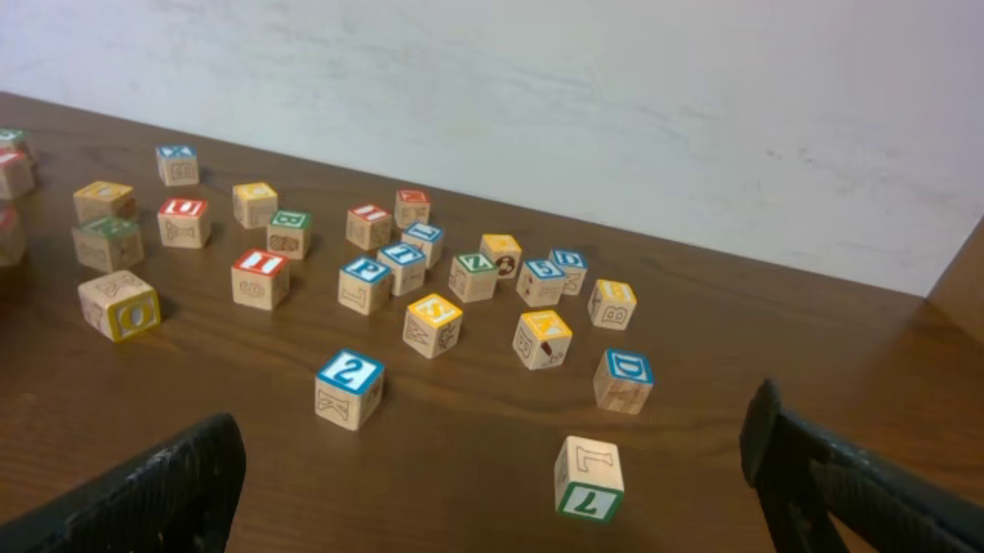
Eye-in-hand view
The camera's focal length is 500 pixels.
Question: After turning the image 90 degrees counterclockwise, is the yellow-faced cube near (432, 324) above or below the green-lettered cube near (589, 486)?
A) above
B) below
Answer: B)

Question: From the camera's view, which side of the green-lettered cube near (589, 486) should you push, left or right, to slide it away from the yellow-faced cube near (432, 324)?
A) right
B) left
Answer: B)

